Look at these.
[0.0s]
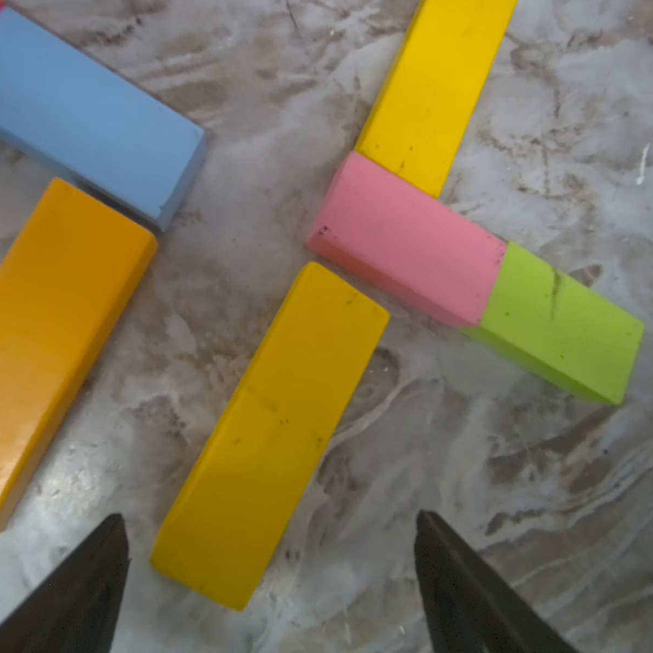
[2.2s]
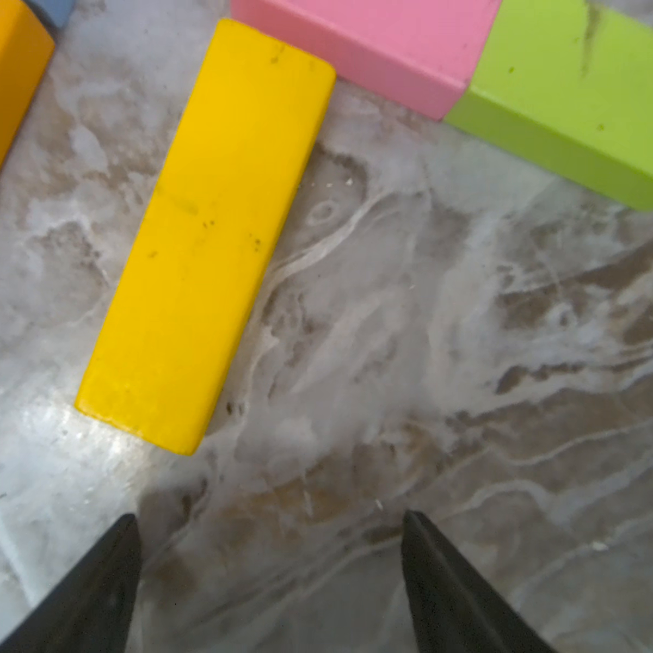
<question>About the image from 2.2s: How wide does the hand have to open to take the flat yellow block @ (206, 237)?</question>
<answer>0.030 m</answer>
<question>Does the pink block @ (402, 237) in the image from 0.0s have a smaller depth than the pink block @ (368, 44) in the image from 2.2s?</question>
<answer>No</answer>
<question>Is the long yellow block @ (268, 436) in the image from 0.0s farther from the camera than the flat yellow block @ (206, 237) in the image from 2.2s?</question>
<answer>Yes</answer>
